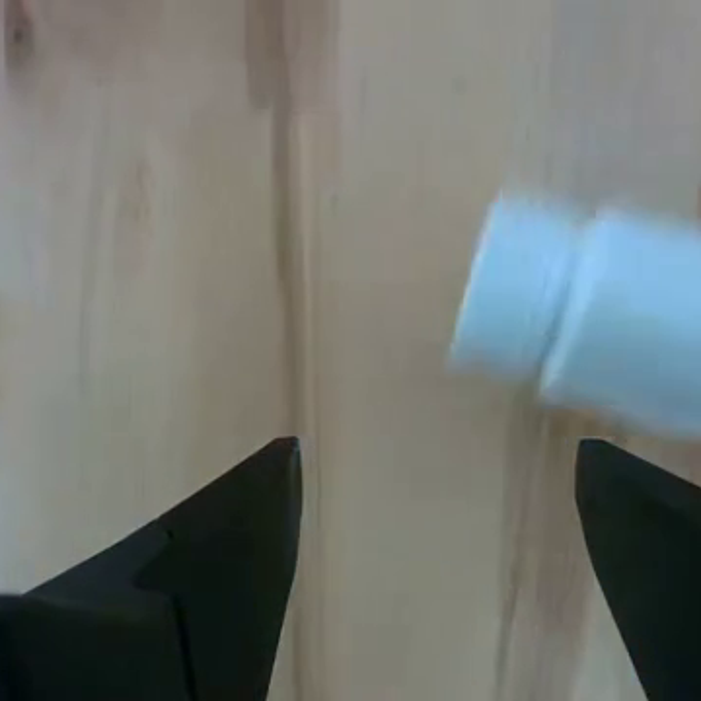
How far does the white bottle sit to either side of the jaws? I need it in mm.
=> 47 mm to the right, more or less.
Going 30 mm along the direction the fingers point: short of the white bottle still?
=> no
